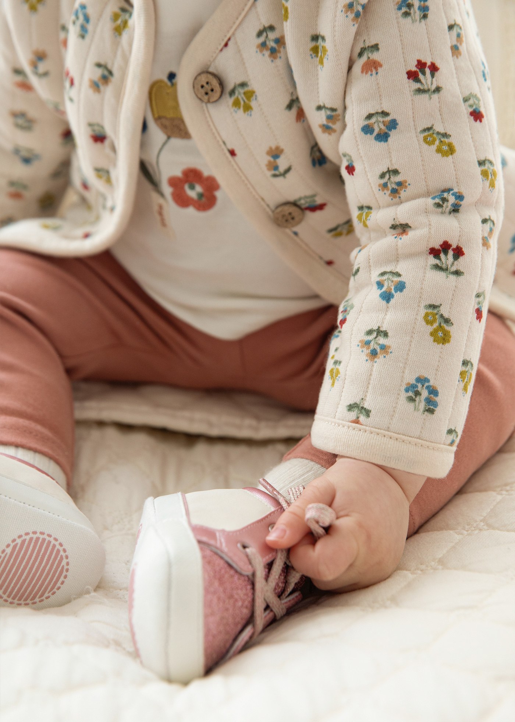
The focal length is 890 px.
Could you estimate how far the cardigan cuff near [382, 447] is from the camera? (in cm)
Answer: 44.5 centimeters
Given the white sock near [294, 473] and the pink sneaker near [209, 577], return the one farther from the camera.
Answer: the white sock
